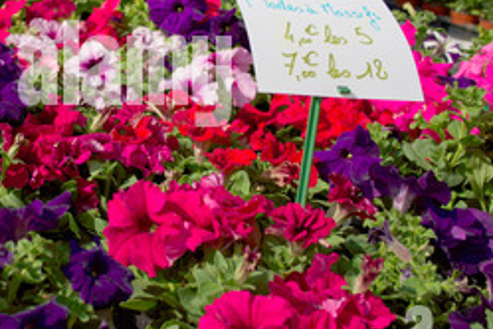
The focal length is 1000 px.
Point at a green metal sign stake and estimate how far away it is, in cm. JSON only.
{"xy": [307, 149], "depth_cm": 94.9}
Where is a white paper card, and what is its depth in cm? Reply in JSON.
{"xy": [325, 44], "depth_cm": 94.4}
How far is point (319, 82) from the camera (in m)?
0.926
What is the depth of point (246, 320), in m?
0.778
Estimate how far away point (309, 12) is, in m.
0.964
